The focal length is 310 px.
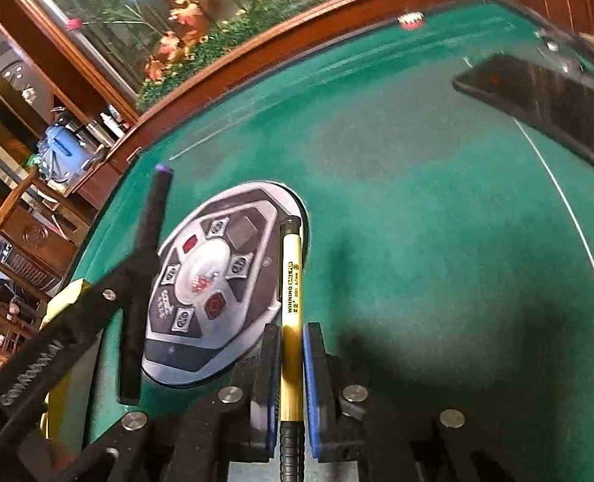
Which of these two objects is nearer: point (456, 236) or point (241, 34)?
point (456, 236)

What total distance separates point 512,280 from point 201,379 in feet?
0.620

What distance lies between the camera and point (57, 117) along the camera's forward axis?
53.29 inches

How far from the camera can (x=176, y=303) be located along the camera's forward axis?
24.2 centimetres

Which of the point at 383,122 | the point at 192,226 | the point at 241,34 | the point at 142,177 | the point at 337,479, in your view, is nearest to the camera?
the point at 337,479

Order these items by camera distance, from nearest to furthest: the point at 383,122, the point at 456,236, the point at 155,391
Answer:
the point at 456,236, the point at 155,391, the point at 383,122

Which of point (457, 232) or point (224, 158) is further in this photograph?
point (224, 158)

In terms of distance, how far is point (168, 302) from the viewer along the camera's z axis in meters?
0.249

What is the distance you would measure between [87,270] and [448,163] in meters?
0.516

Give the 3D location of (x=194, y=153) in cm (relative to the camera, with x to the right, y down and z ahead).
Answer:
(-15.3, -13.2, 43.9)

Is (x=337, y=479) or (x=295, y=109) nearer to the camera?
(x=337, y=479)

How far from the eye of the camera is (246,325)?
190 millimetres

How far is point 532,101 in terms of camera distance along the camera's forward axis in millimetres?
163

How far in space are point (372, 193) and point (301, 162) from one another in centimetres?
9.1

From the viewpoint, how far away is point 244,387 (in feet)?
0.276

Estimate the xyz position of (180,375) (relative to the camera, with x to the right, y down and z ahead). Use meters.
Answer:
(-0.081, 0.093, 0.192)

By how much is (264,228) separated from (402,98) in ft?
0.567

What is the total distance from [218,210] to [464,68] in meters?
0.280

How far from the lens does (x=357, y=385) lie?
8.1 centimetres

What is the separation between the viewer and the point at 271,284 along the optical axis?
0.658 ft

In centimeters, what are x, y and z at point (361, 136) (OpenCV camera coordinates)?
(5.4, -8.8, 24.9)

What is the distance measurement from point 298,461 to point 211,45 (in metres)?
1.346

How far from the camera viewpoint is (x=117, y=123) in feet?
4.321
